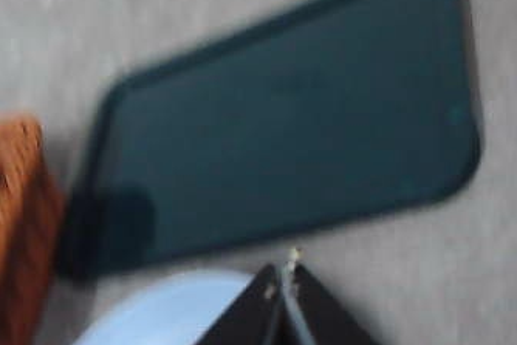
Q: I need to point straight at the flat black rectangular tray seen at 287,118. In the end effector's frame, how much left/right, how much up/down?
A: Move the gripper 0.2cm right and 5.0cm down.
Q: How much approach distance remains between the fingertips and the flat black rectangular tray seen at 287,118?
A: Looks like 25.4cm.
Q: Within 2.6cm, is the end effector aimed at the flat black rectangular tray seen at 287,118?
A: No
